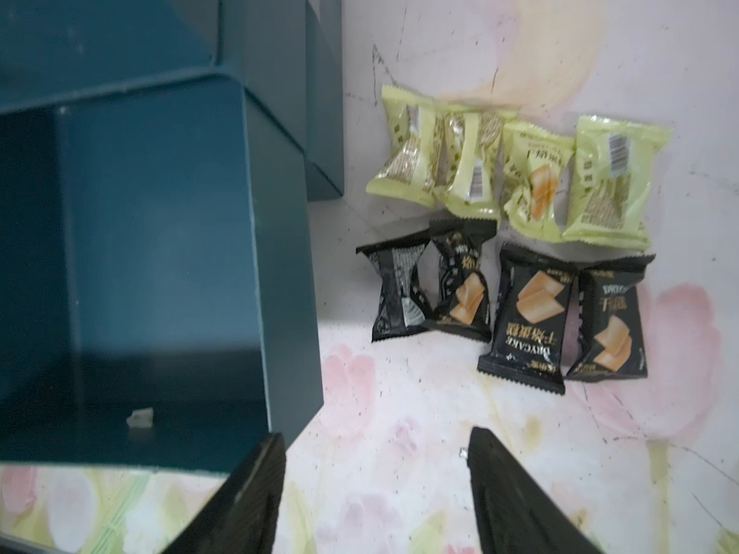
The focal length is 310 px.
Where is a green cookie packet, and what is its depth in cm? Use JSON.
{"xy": [616, 147], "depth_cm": 20.2}
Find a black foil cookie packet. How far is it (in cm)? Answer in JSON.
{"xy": [403, 306], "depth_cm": 21.0}
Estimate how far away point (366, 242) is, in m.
0.255
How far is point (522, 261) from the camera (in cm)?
22.1
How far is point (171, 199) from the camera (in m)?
0.196
